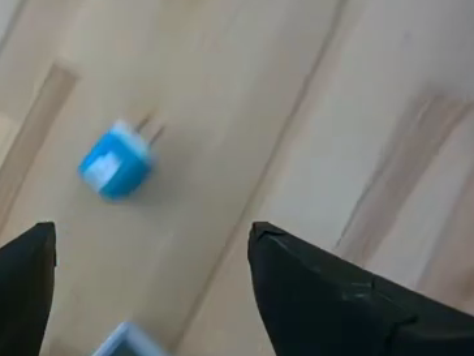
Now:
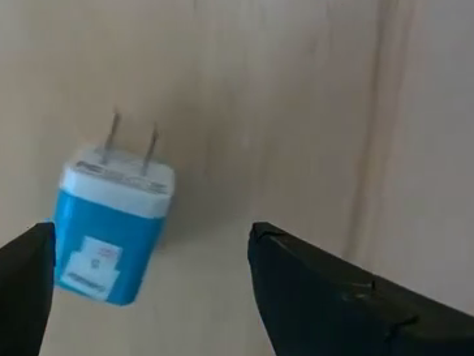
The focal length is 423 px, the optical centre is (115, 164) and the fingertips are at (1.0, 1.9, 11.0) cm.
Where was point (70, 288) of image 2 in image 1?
[84, 178]
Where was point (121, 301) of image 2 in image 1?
[105, 195]
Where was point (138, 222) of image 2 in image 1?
[134, 158]
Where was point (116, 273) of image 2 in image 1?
[112, 177]
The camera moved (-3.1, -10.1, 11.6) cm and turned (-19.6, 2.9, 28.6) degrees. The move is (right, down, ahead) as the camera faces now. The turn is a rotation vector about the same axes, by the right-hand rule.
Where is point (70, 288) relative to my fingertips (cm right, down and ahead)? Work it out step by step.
In image 1: (84, 178)
Lens distortion: small
Corrected for the turn = (84, 178) rotated by (19.6, -2.9, -28.6) degrees = (36, 55)
Disparity in y = 55 - 288 = -233 px
Pixels from centre = 55 - 164 = -109 px
Depth = (focal length · move down - pixels from centre · move ahead) / disparity = (423 · (-10.1) - (-109) · 11.6) / (-233) = (-4272.3 - (-1264.4)) / (-233) = -3007.9 / (-233) = 12.9 cm
Right of the camera = (x - centre x) · depth / focal length = (70 - 115) · 12.9 / 423 = -1.4 cm
Down from the camera = (y - centre y) · depth / focal length = (288 - 164) · 12.9 / 423 = 3.8 cm
Offset = (right, down, depth) - fingertips = (-1.4, 3.8, 12.9) - (1.0, 1.9, 11.0) = (-2.4, 1.9, 1.9) cm
Would closing now pinch that exact spot? no
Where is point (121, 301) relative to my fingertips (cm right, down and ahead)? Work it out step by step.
In image 1: (105, 195)
Lens distortion: small
Corrected for the turn = (105, 195) rotated by (19.6, -2.9, -28.6) degrees = (64, 60)
Disparity in y = 60 - 301 = -241 px
Pixels from centre = 60 - 164 = -104 px
Depth = (focal length · move down - pixels from centre · move ahead) / disparity = (423 · (-10.1) - (-104) · 11.6) / (-241) = (-4272.3 - (-1206.4)) / (-241) = -3065.9 / (-241) = 12.7 cm
Right of the camera = (x - centre x) · depth / focal length = (121 - 115) · 12.7 / 423 = 0.2 cm
Down from the camera = (y - centre y) · depth / focal length = (301 - 164) · 12.7 / 423 = 4.1 cm
Offset = (right, down, depth) - fingertips = (0.2, 4.1, 12.7) - (1.0, 1.9, 11.0) = (-0.8, 2.2, 1.7) cm
Would closing now pinch that exact spot? no
